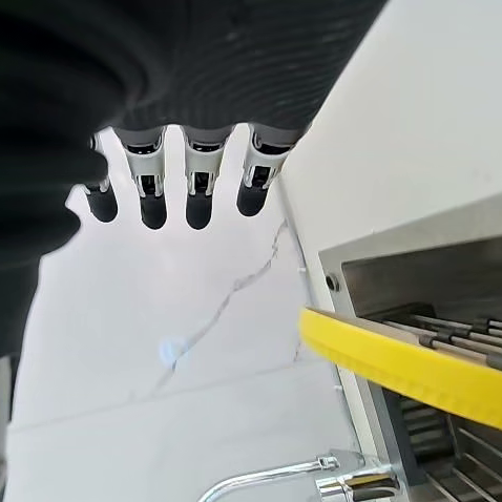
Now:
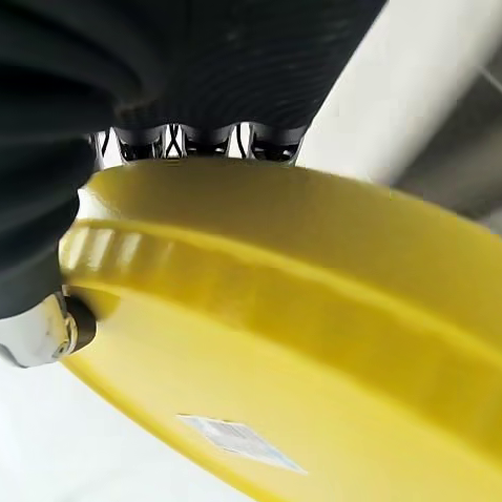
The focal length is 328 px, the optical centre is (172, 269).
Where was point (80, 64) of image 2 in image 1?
on the gripper
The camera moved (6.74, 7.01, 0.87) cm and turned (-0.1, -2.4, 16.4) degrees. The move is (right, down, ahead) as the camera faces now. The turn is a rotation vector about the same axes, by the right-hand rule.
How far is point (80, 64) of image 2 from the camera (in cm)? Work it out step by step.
In image 1: it moves with the camera, so can't triangulate
Depth by eye: about 4.9 cm
